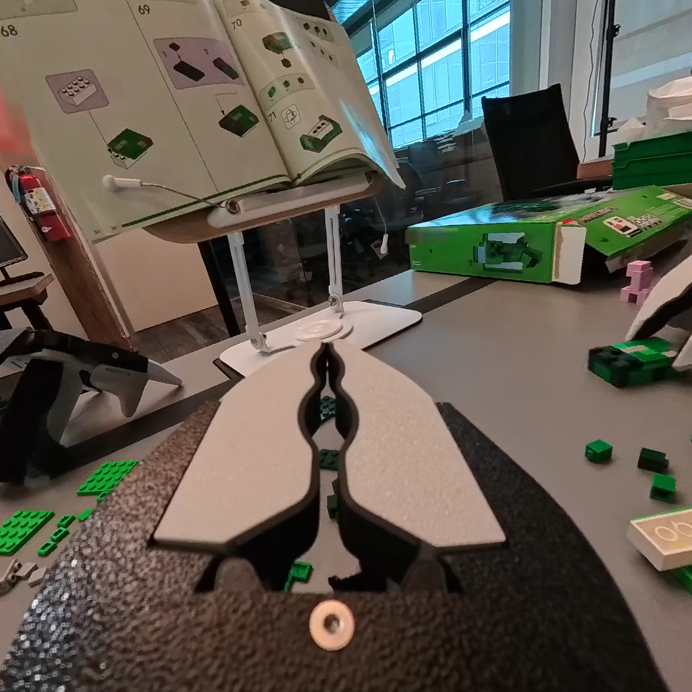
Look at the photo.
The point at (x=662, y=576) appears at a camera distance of 14.8 cm.
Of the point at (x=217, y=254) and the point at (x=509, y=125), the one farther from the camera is the point at (x=217, y=254).
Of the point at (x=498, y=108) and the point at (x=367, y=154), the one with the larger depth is the point at (x=498, y=108).
